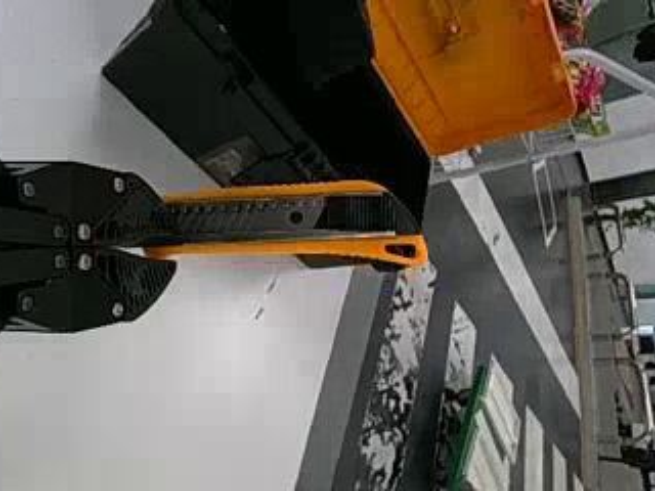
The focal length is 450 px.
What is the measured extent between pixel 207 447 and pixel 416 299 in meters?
2.207

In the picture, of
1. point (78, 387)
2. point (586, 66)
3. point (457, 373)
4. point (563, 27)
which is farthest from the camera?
point (457, 373)

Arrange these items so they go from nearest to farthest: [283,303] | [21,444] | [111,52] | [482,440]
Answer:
[21,444]
[111,52]
[283,303]
[482,440]

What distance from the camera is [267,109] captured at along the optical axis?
360 mm

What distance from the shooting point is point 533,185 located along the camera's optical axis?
5746 mm

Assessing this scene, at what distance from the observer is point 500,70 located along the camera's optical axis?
1.703 feet

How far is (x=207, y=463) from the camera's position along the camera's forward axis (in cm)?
42.0

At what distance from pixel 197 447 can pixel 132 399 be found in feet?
0.281

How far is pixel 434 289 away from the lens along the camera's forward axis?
2.754 meters

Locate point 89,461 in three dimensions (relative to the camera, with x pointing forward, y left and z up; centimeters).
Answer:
(33.4, 18.4, -16.7)

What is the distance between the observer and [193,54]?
13.25 inches

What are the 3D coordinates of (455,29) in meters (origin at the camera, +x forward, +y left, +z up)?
(0.484, -0.138, 0.235)

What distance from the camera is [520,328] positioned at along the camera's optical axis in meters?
4.199

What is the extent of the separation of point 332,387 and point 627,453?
608.1 cm

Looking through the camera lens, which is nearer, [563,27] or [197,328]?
[197,328]

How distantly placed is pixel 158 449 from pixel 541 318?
521.6cm

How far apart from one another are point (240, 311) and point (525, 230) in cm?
505.5

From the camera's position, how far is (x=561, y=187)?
7.753 meters

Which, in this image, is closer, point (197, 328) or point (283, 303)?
point (197, 328)

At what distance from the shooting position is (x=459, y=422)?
274.6 centimetres

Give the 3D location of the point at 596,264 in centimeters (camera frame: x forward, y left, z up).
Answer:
(821.8, -488.6, -35.3)

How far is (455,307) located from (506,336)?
3.655 ft

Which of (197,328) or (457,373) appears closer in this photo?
(197,328)
